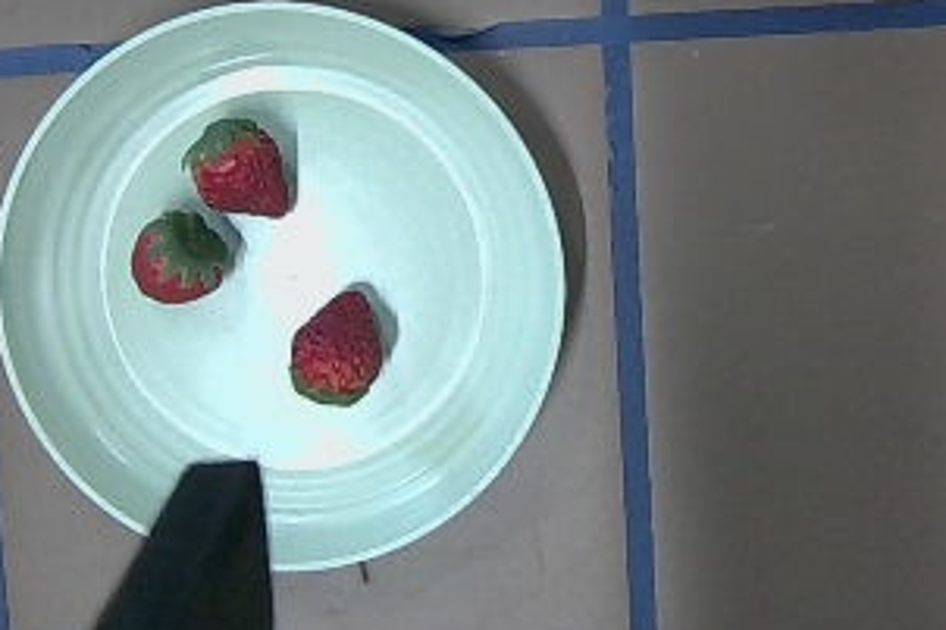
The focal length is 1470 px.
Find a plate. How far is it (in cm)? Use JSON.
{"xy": [76, 330], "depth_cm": 51.4}
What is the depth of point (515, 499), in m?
0.53
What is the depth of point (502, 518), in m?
0.53
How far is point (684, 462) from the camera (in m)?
0.53
